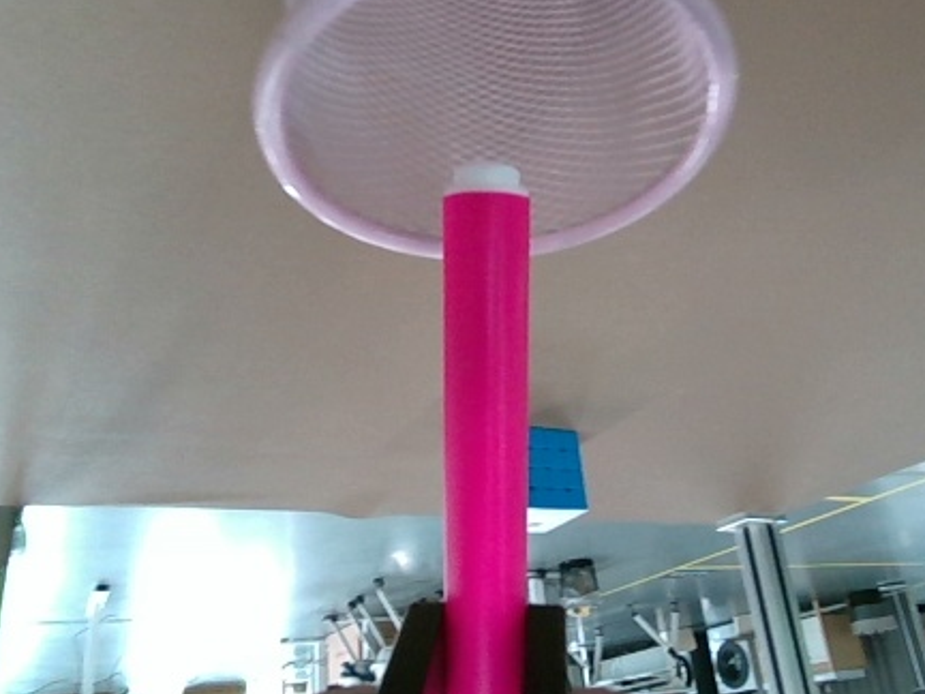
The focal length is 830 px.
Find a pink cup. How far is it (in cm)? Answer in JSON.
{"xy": [487, 9], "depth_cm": 19.4}
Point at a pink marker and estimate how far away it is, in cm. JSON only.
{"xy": [484, 438], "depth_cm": 13.8}
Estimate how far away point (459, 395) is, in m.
0.139
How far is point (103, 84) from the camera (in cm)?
24.9
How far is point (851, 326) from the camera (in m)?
0.516
